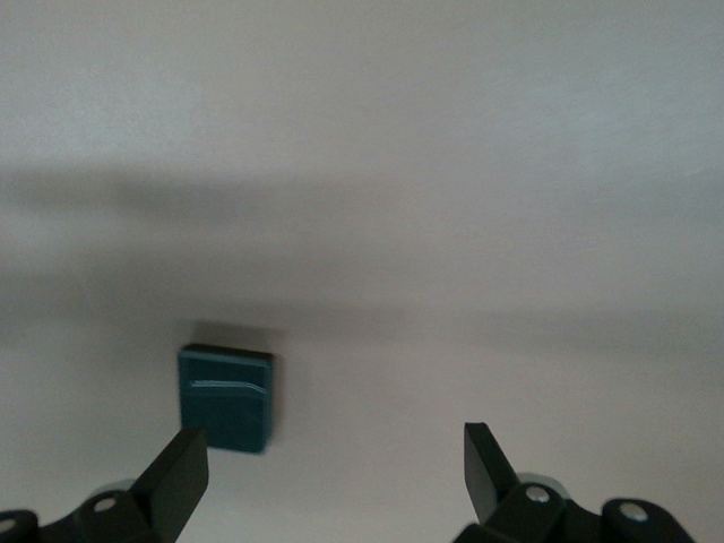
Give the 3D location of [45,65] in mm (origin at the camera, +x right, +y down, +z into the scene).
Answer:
(-223, -146, 303)

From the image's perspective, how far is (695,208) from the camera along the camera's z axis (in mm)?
279

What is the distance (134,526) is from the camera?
3.66 inches

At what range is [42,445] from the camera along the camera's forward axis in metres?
0.387

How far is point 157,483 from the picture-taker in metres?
0.114

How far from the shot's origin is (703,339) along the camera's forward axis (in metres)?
0.300

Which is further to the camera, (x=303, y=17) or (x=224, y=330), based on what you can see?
(x=224, y=330)

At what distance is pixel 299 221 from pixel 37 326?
0.242 metres

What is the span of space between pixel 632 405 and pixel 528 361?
0.083 m

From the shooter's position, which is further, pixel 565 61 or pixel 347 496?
pixel 347 496

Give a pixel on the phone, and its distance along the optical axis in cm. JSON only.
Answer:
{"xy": [226, 399], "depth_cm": 33.4}

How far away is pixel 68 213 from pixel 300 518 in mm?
315

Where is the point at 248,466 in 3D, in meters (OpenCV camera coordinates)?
(-0.099, 0.165, 0.371)

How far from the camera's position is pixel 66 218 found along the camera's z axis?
0.332 m

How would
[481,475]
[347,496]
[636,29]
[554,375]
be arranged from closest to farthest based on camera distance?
[481,475]
[636,29]
[554,375]
[347,496]

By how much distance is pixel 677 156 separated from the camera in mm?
272

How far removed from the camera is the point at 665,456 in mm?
325

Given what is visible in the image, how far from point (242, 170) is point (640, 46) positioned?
0.861ft
